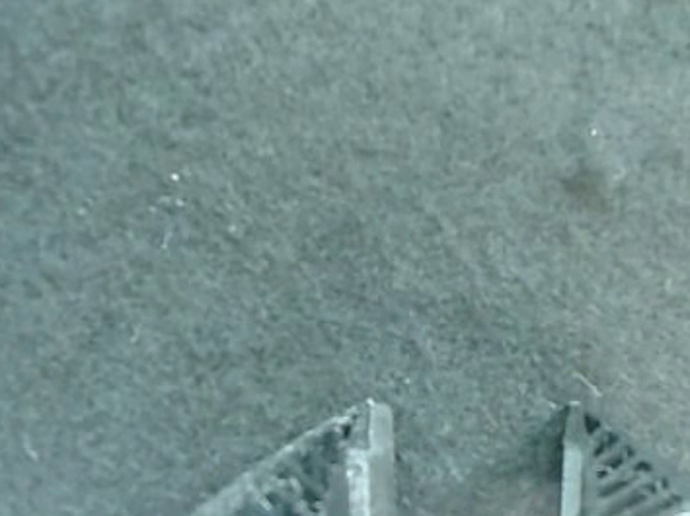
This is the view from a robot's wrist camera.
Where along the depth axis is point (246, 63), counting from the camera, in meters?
0.146
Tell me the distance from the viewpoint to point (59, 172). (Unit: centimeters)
14.6
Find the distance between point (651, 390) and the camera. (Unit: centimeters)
13.8
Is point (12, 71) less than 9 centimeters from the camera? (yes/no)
No
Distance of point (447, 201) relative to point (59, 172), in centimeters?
6.2
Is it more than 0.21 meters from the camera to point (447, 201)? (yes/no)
No
